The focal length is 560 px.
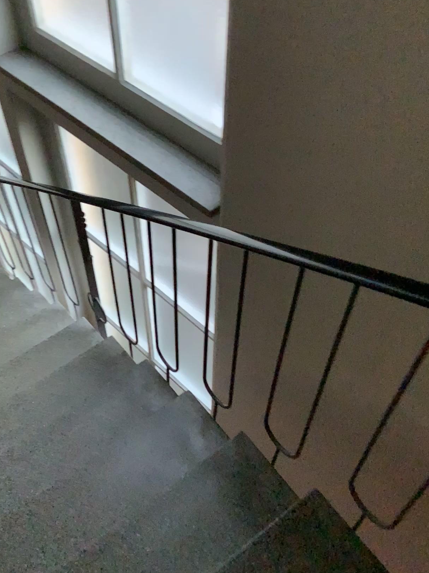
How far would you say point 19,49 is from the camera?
107 inches

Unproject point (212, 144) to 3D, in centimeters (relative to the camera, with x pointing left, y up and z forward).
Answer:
(1, 54, 213)

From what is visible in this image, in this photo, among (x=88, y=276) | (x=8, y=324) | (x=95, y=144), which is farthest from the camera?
(x=8, y=324)

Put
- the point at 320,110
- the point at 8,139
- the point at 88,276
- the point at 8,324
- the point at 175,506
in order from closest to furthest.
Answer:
the point at 320,110, the point at 175,506, the point at 88,276, the point at 8,139, the point at 8,324

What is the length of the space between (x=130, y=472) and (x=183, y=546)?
1.22 feet

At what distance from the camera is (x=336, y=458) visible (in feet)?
7.38

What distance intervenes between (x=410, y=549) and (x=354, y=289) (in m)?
1.25

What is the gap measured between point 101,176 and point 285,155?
2.06m

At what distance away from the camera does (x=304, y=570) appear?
4.74ft

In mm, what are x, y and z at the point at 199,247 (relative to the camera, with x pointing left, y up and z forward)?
(63, 158, 2276)

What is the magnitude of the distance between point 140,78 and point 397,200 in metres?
1.36

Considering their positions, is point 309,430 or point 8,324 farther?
point 8,324

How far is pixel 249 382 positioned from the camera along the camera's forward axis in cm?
244

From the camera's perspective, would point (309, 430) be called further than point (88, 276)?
No

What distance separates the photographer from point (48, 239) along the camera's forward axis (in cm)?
287

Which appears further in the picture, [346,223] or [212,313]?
[212,313]

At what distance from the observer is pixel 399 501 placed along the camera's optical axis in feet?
6.92

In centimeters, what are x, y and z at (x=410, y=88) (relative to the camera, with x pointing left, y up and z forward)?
(-41, 41, 116)

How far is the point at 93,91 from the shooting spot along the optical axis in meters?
2.57

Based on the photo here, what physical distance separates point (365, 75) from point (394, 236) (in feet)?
1.37

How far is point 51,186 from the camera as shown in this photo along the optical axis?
9.36 feet

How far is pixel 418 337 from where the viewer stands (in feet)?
5.27

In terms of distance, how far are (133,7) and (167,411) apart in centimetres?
155
